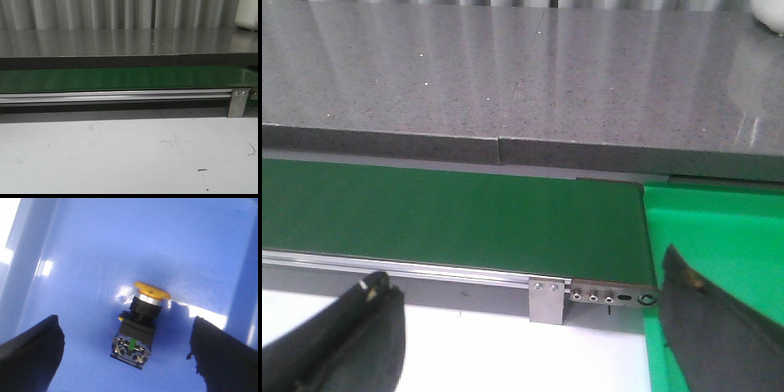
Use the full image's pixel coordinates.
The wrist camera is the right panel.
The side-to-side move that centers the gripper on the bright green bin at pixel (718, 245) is 24 centimeters to the right.
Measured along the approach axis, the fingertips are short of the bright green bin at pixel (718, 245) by 34 centimeters.
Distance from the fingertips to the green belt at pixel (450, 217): 33 centimeters.
